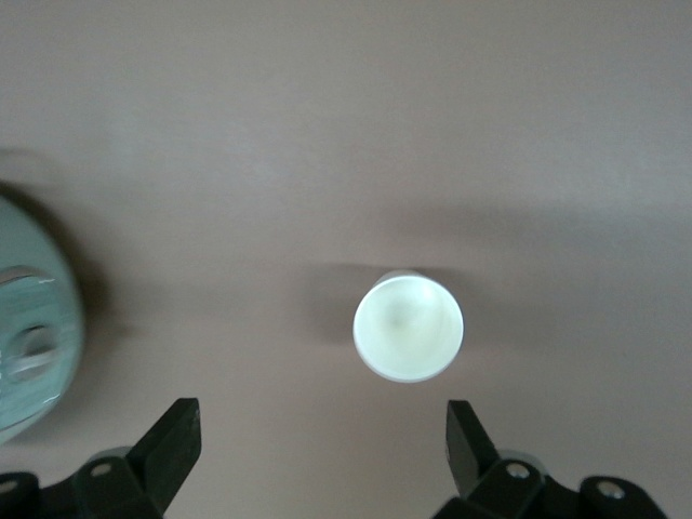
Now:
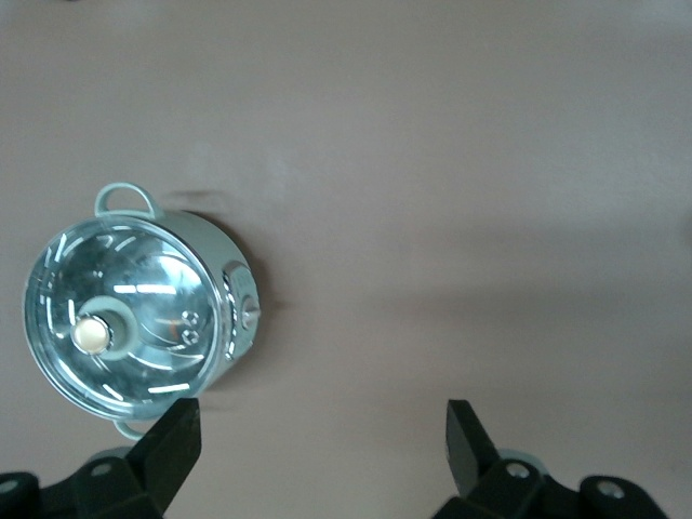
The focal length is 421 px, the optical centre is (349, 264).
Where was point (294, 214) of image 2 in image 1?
[147, 197]
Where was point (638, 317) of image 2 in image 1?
[644, 389]
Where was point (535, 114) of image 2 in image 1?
[528, 70]
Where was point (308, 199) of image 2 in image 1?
[169, 175]
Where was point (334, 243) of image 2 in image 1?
[207, 246]
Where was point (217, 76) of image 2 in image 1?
out of view
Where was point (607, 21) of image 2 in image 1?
out of view
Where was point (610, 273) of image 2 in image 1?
[612, 323]
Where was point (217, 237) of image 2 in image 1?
[0, 224]
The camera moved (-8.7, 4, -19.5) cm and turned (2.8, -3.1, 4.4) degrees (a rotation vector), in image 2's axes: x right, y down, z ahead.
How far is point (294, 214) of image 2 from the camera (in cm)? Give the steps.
Same point in image 1: (147, 197)
Lens distortion: small
Without the rotation = (147, 197) rotated by (-2.8, 3.1, -4.4) degrees = (172, 234)
Shift in x = 172 − 294 = -122 px
Pixels from centre = 172 − 349 = -177 px
Depth = (focal length × move right − pixels from centre × move ahead) ÷ shift = (421 × (-8.7) − (-177) × (-19.5)) ÷ (-122) = (-3662.7 − 3451.5) ÷ (-122) = -7114.2 ÷ (-122) = 58.3 cm
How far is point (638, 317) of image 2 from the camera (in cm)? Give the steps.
Same point in image 1: (644, 389)
Lens distortion: small
Without the rotation = (644, 389) rotated by (-2.8, 3.1, -4.4) degrees = (694, 392)
Shift in y = 392 − 317 = 75 px
Pixels from centre = 392 − 264 = 128 px
Depth = (focal length × move down − pixels from centre × move ahead) ÷ shift = (421 × 4 − 128 × (-19.5)) ÷ 75 = (1684 − (-2496)) ÷ 75 = 4180 ÷ 75 = 55.7 cm
